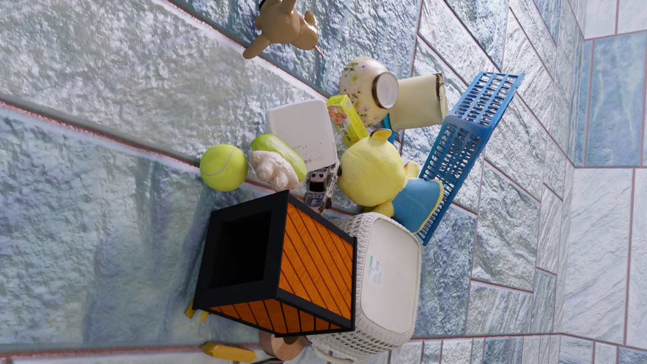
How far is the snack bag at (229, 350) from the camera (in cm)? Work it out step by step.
Endpoints: (201, 347), (257, 358)
Actual span: about 8.4 cm
Apparent span = sqrt((257 - 201)^2 + (358 - 347)^2) = 57 px
Focal length: about 460 px
Depth = focal length * actual span / apparent span = 460 * 8.4 / 57 = 67.8 cm
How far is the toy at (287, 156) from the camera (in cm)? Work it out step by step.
Endpoints: (254, 139), (302, 180)
Actual span: about 8.9 cm
Apparent span = sqrt((302 - 254)^2 + (180 - 139)^2) = 63 px
Depth = focal length * actual span / apparent span = 460 * 8.9 / 63 = 65.0 cm
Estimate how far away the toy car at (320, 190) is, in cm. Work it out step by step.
Endpoints: (337, 159), (322, 214)
Actual span: about 10.0 cm
Apparent span = sqrt((337 - 322)^2 + (214 - 159)^2) = 57 px
Depth = focal length * actual span / apparent span = 460 * 10.0 / 57 = 80.7 cm
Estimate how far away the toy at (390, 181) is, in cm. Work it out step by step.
Endpoints: (350, 146), (425, 224)
Actual span: about 20.0 cm
Apparent span = sqrt((425 - 350)^2 + (224 - 146)^2) = 108 px
Depth = focal length * actual span / apparent span = 460 * 20.0 / 108 = 85.2 cm
